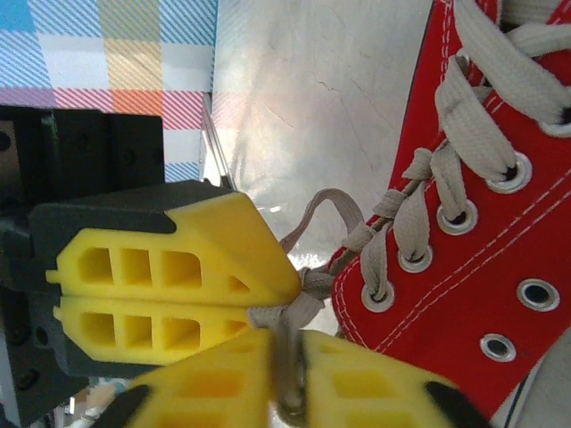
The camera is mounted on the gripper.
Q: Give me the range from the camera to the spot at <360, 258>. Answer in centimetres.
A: 9.8 centimetres.
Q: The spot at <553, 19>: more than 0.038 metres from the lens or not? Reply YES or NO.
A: YES.
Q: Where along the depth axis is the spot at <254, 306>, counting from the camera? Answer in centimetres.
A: 9.2 centimetres.
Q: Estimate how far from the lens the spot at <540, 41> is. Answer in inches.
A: 2.7 inches.
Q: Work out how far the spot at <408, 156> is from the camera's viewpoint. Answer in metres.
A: 0.126 metres.
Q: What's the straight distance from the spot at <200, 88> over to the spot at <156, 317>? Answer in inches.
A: 25.2 inches.
